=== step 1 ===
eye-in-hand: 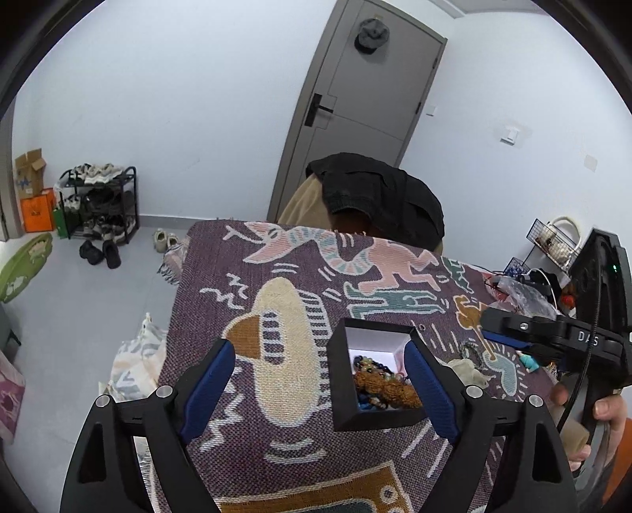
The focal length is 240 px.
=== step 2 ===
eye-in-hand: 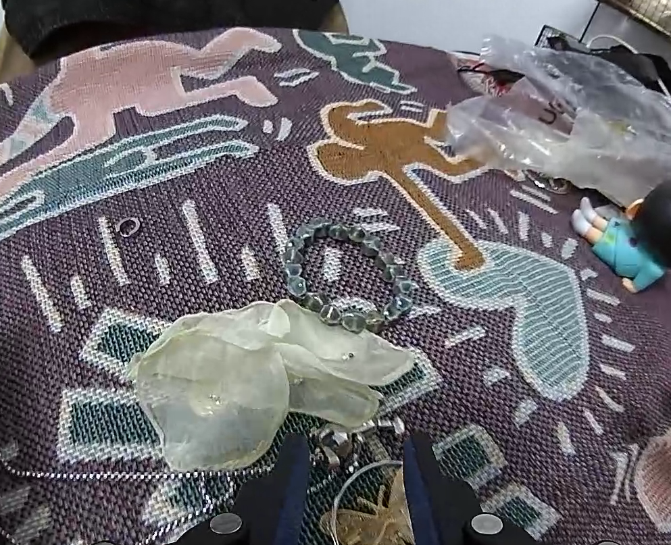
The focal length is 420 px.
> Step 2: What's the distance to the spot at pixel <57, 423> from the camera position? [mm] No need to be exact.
I'd estimate 129 mm.
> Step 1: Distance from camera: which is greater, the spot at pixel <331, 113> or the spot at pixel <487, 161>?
the spot at pixel <331, 113>
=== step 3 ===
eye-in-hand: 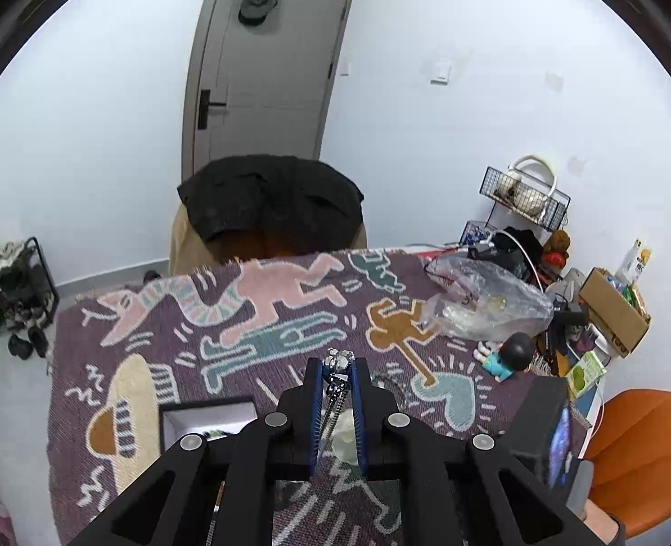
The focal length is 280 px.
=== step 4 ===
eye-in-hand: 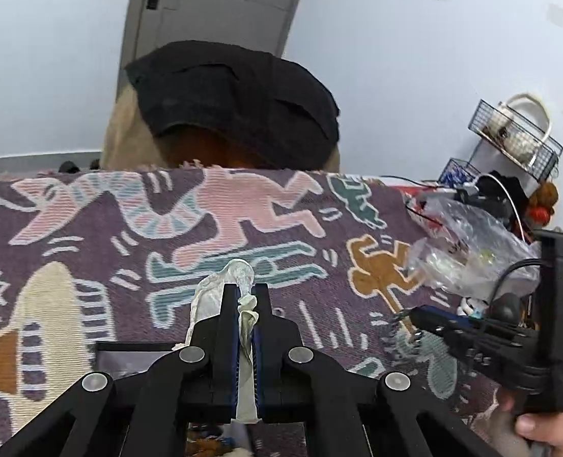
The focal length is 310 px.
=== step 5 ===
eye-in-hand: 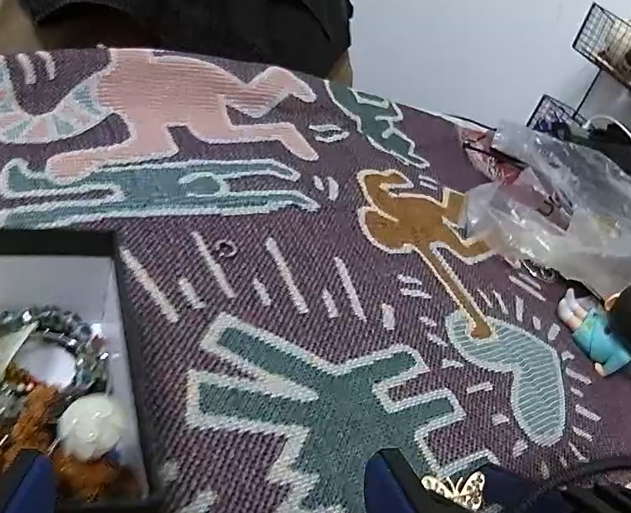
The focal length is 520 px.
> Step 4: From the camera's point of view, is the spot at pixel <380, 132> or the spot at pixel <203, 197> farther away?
The spot at pixel <380, 132> is further.
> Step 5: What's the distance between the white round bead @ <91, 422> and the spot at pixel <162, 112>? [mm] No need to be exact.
337 mm or so.
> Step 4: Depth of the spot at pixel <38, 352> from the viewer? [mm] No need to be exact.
Its depth is about 199 mm.
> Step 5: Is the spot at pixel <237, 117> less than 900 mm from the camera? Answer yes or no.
yes
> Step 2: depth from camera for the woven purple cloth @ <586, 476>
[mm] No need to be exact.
148 mm.
